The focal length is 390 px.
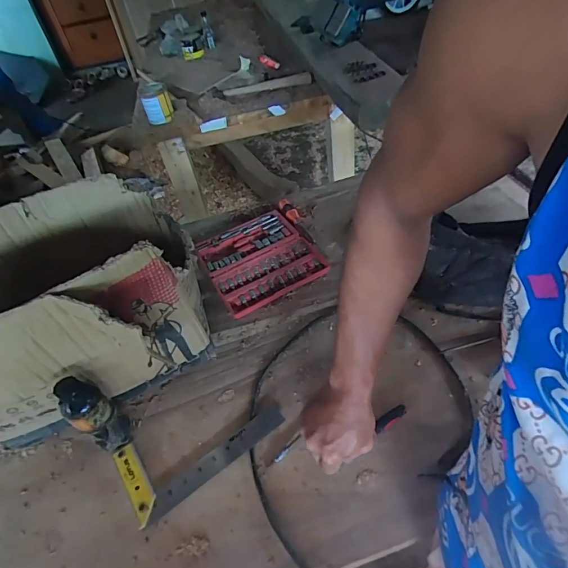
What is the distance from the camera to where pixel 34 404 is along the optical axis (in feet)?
2.006

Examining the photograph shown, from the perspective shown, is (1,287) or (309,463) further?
(1,287)

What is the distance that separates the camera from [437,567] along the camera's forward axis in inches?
17.57

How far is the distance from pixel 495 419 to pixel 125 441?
54.9 cm

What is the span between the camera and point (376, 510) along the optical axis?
0.524 m

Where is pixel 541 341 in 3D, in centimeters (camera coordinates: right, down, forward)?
(12.6, 2.8, 19.1)

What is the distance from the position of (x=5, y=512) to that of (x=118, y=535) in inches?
7.53

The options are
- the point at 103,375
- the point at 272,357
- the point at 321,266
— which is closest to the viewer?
the point at 103,375

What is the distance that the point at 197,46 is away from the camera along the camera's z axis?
1889 millimetres

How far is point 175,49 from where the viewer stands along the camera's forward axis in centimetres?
195.3

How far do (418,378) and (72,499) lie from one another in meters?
0.572

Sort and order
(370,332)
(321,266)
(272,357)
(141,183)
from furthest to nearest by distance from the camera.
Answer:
(141,183), (321,266), (272,357), (370,332)

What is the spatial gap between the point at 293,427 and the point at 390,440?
0.485 feet

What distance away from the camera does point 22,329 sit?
0.490 meters

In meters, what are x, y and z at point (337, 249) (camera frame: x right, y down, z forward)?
(0.124, -0.080, 0.900)

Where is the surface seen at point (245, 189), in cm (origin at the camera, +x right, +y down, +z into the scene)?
(-24.0, -58.6, 242.9)

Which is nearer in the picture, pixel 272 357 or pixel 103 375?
pixel 103 375

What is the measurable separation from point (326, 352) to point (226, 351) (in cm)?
18.9

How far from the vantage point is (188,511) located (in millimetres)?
557

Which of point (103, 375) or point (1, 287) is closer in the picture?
point (103, 375)

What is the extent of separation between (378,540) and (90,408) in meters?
0.431

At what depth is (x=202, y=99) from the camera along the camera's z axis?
1.532 metres

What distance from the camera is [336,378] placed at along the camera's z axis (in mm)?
491
